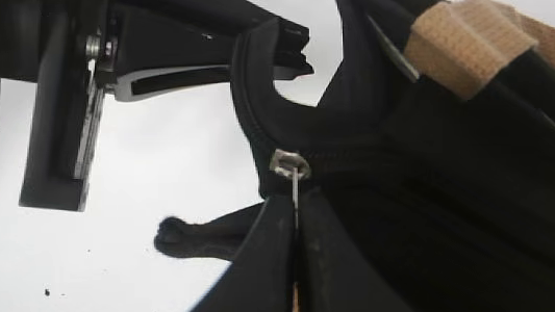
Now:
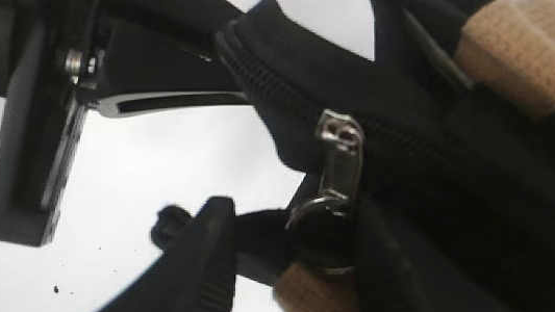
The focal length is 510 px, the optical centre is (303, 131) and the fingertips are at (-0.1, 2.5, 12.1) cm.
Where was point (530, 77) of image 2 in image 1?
[463, 63]
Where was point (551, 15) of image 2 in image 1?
[480, 15]
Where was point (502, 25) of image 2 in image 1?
[441, 23]
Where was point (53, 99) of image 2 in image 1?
[76, 81]
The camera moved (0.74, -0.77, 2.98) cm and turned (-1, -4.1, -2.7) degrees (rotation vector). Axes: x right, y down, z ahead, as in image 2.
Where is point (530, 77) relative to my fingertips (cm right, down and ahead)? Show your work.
In image 1: (463, 63)
Lens distortion: small
Without the rotation = (463, 63) rotated by (1, 4.1, 2.7) degrees = (508, 61)
Disparity in x = 508 - 530 = -22 px
Pixels from centre = 508 - 303 = 205 px
Depth = (focal length × move right - pixels from centre × move ahead) / disparity = (510 × 0.74 - 205 × 2.98) / (-22) = (377.4 - 610.9) / (-22) = -233.5 / (-22) = 10.6 cm
Right of the camera = (x - centre x) × depth / focal length = (530 - 303) × 10.6 / 510 = 4.7 cm
Down from the camera = (y - centre y) × depth / focal length = (77 - 131) × 10.6 / 510 = -1.1 cm
From the fingertips = (right, down, depth) - fingertips = (4.7, -1.1, 10.6) - (-0.1, 2.5, 12.1) = (4.8, -3.6, -1.5) cm
Between the fingers? no
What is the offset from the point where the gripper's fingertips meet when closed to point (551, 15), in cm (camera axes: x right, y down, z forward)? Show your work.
In image 1: (480, 15)
Lens distortion: small
Without the rotation = (480, 15) rotated by (1, 4.1, 2.7) degrees = (529, 12)
Disparity in x = 529 - 551 = -22 px
Pixels from centre = 529 - 303 = 226 px
Depth = (focal length × move right - pixels from centre × move ahead) / disparity = (510 × 0.74 - 226 × 2.98) / (-22) = (377.4 - 673.48) / (-22) = -296.08 / (-22) = 13.5 cm
Right of the camera = (x - centre x) × depth / focal length = (551 - 303) × 13.5 / 510 = 6.6 cm
Down from the camera = (y - centre y) × depth / focal length = (15 - 131) × 13.5 / 510 = -3.1 cm
From the fingertips = (right, down, depth) - fingertips = (6.6, -3.1, 13.5) - (-0.1, 2.5, 12.1) = (6.7, -5.6, 1.4) cm
Between the fingers? no
